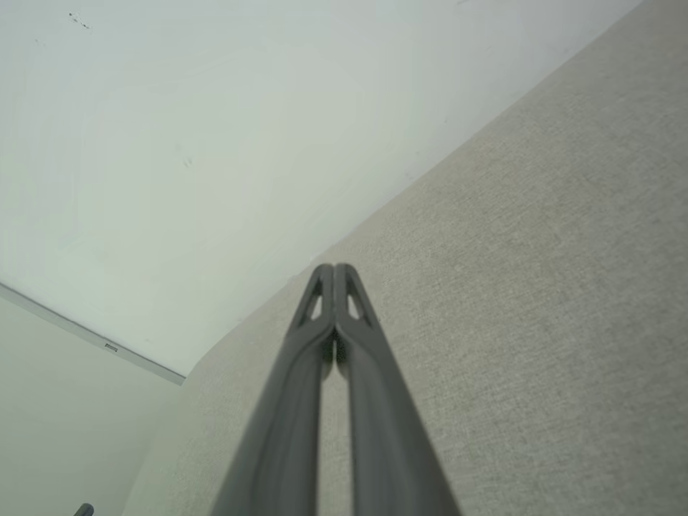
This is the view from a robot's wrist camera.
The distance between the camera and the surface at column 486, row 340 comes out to 0.23 metres.
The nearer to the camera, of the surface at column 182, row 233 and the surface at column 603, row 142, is the surface at column 603, row 142.
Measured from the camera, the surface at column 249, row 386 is 0.44 metres away.
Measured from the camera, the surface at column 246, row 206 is 0.71 metres away.
